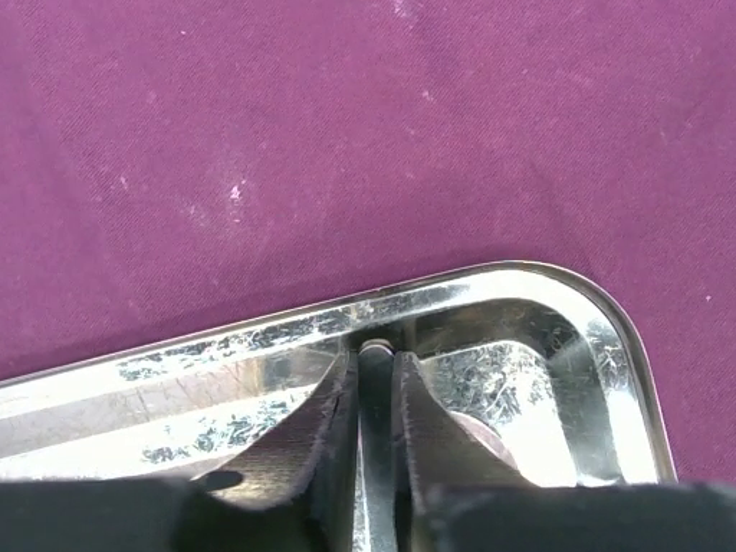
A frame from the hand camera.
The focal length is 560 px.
In this picture, how far from the camera is the thin silver instrument at (x=377, y=495)? (in millimetres) Digits only.
132

In this picture, how far from the camera is the spot at (x=131, y=19)? (in millimetres) Digits only.
157

In this picture, how far from the camera is the spot at (x=541, y=101)? (in millimetres) Digits only.
143

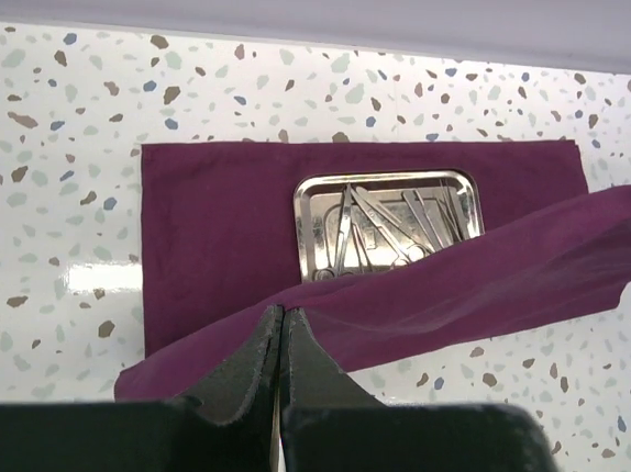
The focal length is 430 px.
In this picture, how far from the camera is the tray at (x=386, y=223)? (in millimetres) Digits only.
534

In this picture, how far from the camera is the spot at (x=242, y=144)? (in millimetres) Digits only.
506

In this picture, how far from the camera is the spot at (x=229, y=216)? (in millimetres) Digits only.
491

